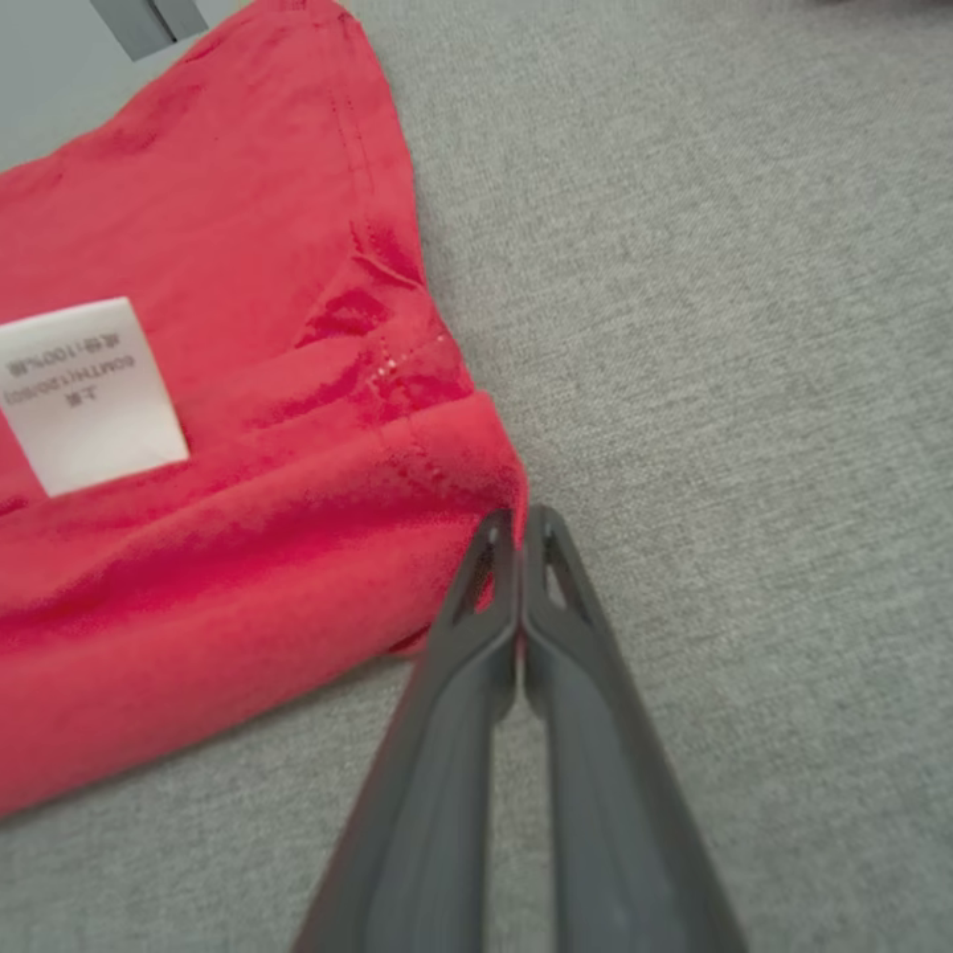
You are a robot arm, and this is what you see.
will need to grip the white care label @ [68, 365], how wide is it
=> ~2.8 cm.
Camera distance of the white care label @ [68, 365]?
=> ~11.9 cm.
